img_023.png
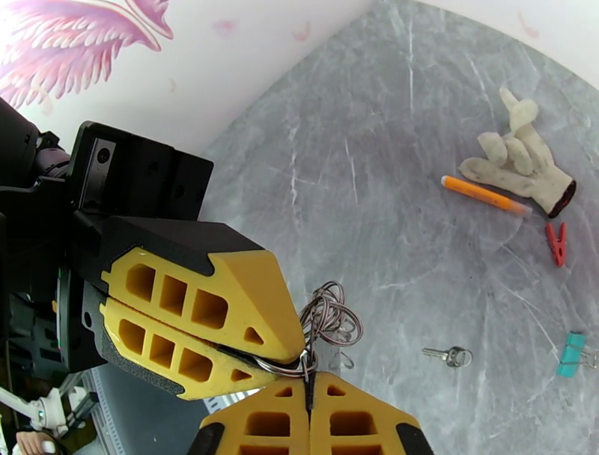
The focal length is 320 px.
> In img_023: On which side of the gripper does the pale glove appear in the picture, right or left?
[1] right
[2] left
[1] right
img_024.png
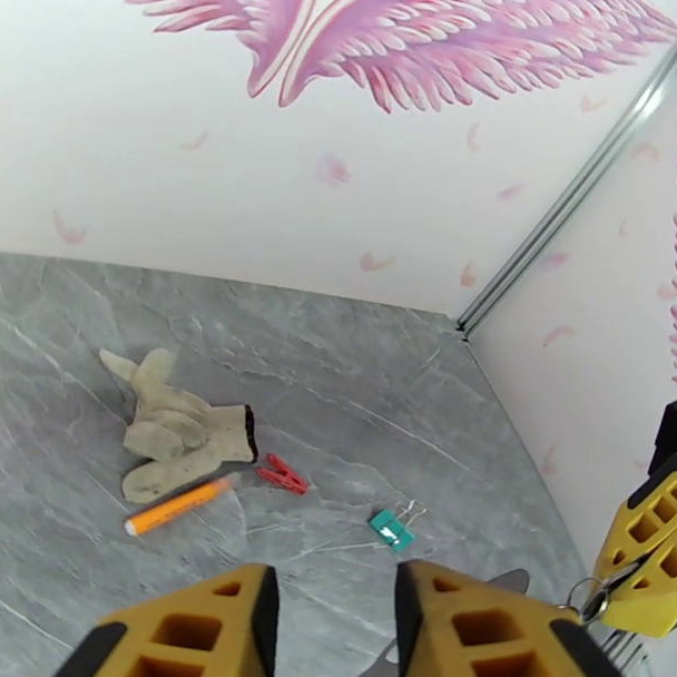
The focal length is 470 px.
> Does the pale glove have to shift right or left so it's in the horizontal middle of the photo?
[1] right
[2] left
[1] right
